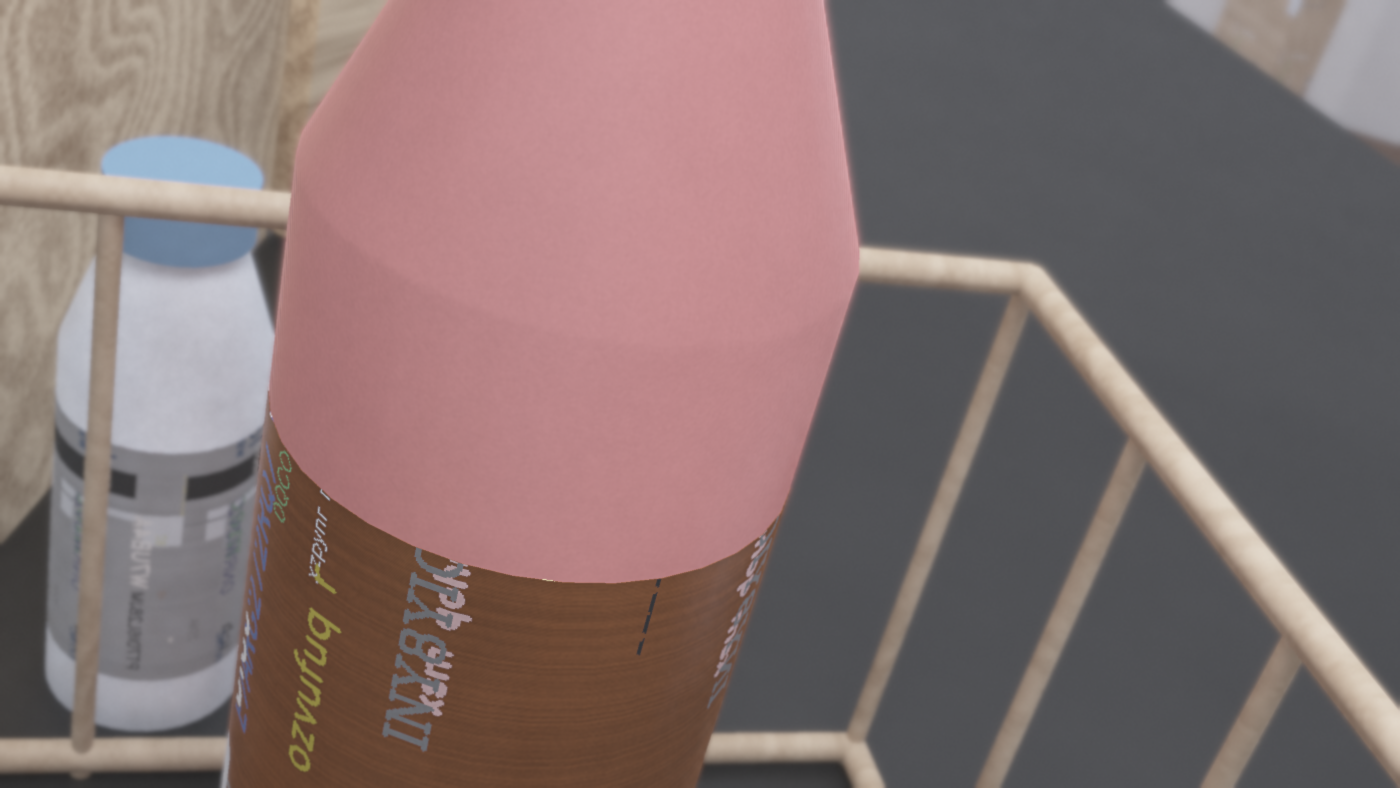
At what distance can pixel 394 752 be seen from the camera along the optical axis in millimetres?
227

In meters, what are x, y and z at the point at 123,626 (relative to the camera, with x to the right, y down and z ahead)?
(-0.123, 0.050, 0.356)

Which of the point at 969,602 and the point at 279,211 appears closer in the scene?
the point at 279,211

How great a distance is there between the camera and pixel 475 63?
190 mm

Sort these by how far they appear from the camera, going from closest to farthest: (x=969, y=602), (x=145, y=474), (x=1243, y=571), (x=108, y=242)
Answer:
(x=1243, y=571), (x=108, y=242), (x=145, y=474), (x=969, y=602)

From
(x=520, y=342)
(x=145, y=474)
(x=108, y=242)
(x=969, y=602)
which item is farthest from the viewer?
(x=969, y=602)

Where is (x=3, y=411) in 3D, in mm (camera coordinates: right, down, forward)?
(-164, 4, 393)

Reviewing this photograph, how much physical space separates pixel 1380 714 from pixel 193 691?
250mm

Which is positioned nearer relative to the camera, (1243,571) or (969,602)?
(1243,571)

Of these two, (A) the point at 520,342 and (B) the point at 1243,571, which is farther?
(B) the point at 1243,571

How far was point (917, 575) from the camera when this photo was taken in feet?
1.263

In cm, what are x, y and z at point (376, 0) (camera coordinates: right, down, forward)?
(-10.6, -12.9, 55.0)

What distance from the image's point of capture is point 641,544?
21.1cm

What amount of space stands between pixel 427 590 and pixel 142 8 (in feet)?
0.829

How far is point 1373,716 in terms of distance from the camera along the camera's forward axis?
242 millimetres

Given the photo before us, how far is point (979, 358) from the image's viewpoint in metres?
0.618

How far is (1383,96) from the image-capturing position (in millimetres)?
2997

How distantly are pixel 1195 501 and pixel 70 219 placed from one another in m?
0.270

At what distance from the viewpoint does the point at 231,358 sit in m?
0.332

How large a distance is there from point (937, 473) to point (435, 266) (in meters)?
0.369

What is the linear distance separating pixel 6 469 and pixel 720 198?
27.4cm

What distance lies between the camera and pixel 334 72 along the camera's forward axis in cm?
54.6

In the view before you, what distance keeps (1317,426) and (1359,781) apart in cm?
20.7
